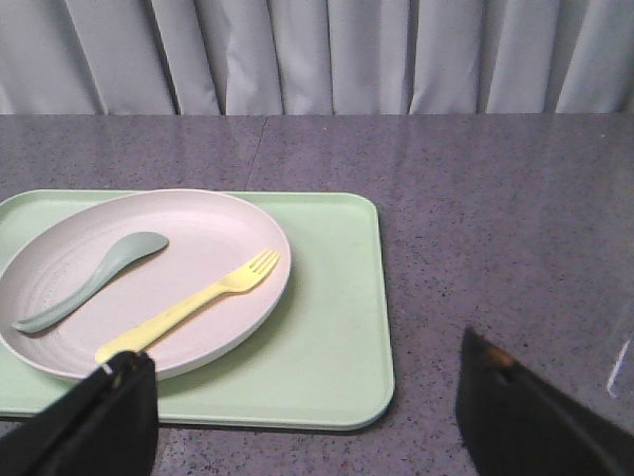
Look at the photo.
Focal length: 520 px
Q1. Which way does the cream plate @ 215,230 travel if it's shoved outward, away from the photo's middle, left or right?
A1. left

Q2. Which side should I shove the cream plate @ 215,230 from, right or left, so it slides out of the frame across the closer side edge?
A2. right

